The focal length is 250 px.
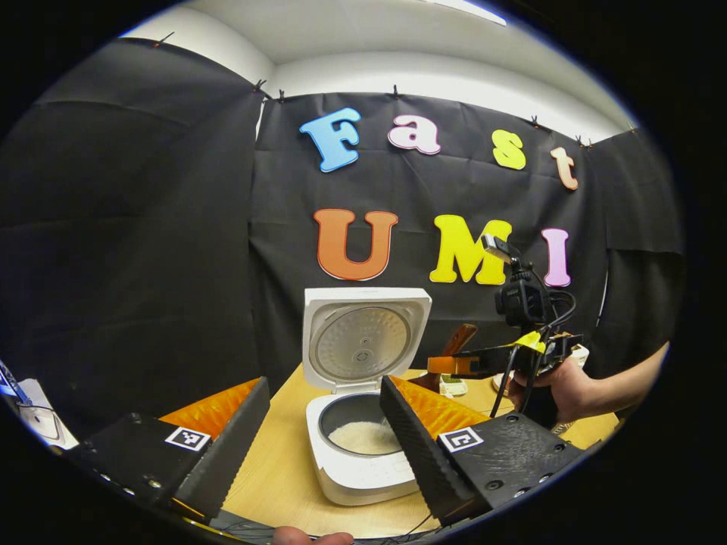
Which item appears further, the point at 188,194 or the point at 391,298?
the point at 188,194

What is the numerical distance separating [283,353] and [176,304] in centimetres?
48.4

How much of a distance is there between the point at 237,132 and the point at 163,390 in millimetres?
1082

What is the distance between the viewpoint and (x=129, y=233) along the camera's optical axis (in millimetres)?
401

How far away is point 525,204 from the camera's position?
31.72 inches

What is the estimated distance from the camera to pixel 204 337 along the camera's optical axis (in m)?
0.640

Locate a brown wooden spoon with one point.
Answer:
(457, 341)

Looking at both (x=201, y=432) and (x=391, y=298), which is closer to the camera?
(x=201, y=432)

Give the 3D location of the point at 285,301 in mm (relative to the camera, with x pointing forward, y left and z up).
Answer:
(866, 290, -125)

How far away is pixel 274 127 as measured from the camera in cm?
81.8

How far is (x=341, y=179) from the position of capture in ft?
2.834

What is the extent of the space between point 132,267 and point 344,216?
0.740 m

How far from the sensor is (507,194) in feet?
2.658

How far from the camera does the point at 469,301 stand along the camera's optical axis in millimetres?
871

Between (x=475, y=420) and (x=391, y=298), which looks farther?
(x=391, y=298)

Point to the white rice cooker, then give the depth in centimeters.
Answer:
(360, 454), 25.9 centimeters

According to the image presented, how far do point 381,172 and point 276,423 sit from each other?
972 mm

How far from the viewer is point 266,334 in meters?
0.873

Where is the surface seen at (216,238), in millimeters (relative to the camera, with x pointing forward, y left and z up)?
(688, 485, 134)
